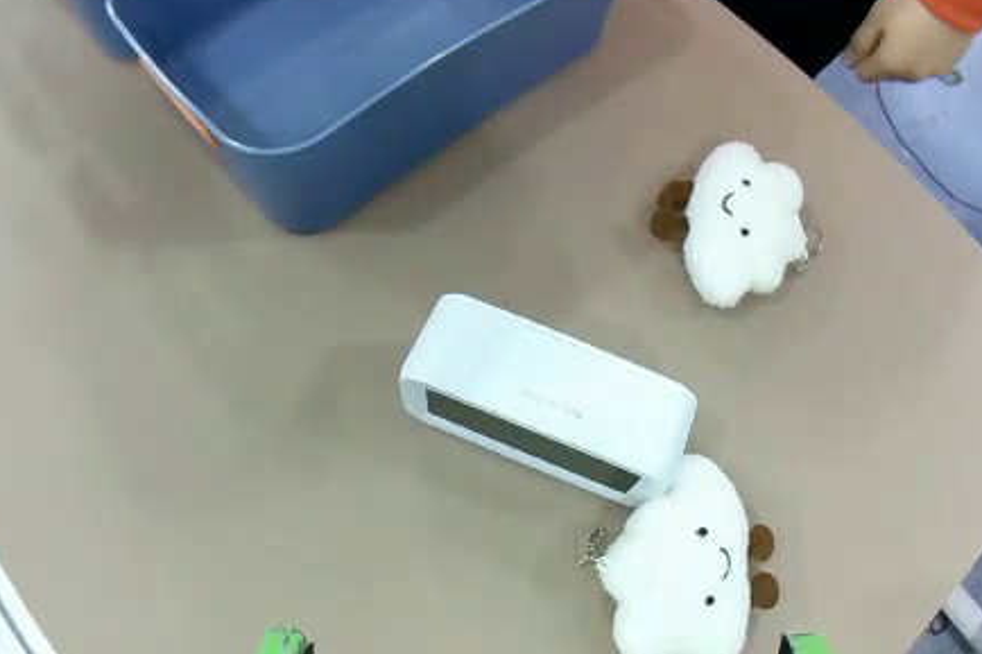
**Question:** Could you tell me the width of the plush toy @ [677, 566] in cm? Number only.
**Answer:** 8.9

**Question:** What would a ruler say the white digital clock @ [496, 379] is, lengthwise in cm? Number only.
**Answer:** 13.3

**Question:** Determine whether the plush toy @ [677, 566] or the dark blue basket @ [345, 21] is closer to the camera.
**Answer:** plush toy

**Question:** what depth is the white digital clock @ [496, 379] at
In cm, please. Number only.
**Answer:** 37.0

